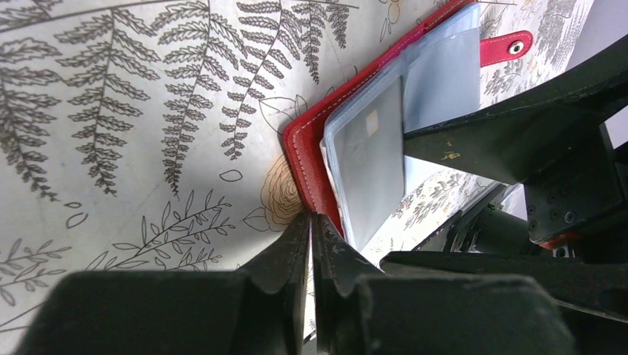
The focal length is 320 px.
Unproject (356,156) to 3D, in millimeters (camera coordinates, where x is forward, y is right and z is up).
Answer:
(145, 19, 11)

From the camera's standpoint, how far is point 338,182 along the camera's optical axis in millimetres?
141

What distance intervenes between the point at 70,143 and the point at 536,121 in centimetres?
17.8

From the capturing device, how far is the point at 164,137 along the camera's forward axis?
9.0cm

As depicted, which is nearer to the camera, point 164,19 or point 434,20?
point 164,19

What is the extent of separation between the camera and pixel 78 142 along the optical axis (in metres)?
0.075

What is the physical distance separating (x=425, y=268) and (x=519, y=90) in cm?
34.4

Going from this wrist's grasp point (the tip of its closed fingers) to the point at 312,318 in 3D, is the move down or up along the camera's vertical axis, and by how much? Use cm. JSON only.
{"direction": "down", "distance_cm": 6.9}

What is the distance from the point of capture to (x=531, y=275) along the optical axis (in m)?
0.107

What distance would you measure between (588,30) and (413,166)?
56.1cm

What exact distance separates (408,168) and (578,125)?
0.276 feet

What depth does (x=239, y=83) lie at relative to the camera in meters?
0.101

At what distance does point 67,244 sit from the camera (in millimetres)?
82

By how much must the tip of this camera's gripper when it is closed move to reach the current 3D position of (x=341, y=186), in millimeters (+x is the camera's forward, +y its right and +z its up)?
(-5, 14, 16)

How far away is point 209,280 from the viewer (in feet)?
0.113

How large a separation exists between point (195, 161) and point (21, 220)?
0.044 m

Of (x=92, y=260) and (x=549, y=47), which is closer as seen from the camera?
(x=92, y=260)

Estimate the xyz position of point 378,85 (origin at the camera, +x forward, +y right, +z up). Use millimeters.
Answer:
(140, 28, 42)

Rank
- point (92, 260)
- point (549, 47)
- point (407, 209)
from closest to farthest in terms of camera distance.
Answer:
point (92, 260) < point (407, 209) < point (549, 47)

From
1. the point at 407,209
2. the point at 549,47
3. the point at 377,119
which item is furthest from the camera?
the point at 549,47

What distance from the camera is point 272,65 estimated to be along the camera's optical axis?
0.108 metres

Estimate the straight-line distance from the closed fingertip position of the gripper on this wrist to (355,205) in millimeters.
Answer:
26

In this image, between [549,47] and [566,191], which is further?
[549,47]

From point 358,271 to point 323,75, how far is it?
0.081 metres

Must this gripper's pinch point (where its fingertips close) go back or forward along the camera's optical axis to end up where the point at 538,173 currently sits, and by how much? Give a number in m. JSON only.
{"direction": "forward", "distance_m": 0.026}

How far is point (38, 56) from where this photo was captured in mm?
65

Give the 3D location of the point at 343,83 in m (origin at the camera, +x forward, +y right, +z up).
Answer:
(0.138, 0.012, 0.042)
